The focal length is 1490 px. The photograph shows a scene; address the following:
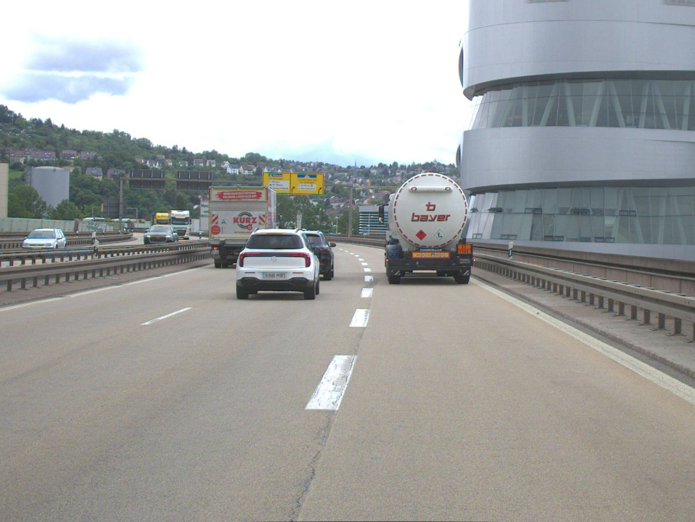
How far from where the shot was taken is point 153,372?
1649 centimetres

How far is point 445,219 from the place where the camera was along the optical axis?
145ft

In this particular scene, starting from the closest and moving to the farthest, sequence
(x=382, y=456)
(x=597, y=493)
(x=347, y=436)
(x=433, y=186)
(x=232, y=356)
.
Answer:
(x=597, y=493)
(x=382, y=456)
(x=347, y=436)
(x=232, y=356)
(x=433, y=186)

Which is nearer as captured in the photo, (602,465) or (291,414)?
(602,465)

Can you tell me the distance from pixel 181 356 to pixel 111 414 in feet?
19.1

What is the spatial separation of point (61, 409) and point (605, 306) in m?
18.2

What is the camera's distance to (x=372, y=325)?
24.8 m

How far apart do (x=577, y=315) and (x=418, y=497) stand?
1915 centimetres

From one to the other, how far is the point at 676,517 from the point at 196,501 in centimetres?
273

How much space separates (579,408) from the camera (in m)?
13.3

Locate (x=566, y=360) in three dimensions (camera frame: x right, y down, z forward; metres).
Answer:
(2.68, 1.21, 18.20)

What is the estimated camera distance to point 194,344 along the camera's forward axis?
20167 mm

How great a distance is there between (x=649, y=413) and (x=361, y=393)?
293 centimetres

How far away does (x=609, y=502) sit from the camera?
8606mm

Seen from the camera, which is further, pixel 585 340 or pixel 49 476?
pixel 585 340

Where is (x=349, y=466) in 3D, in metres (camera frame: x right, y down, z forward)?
(0.02, 1.36, 9.96)

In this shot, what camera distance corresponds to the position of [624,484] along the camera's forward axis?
922cm

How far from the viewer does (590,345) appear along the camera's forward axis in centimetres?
2058

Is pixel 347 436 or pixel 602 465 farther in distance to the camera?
pixel 347 436

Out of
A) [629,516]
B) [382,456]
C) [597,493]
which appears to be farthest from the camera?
[382,456]

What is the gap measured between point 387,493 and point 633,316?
59.2ft

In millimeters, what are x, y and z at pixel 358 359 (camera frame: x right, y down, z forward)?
(129, 1193, 18191)

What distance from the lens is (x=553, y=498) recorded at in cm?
874
